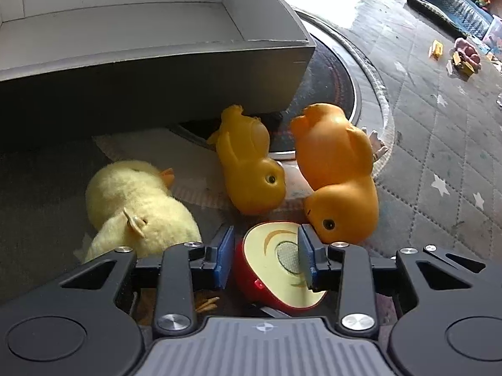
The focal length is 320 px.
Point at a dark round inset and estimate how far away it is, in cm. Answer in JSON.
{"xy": [332, 82], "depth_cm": 32.2}
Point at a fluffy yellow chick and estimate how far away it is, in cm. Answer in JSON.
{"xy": [141, 205], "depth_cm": 12.9}
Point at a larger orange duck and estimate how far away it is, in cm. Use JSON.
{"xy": [343, 176], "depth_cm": 18.8}
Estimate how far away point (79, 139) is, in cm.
19.1
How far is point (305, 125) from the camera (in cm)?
20.7
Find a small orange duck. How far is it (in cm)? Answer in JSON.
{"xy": [251, 171], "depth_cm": 17.6}
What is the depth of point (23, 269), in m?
0.132
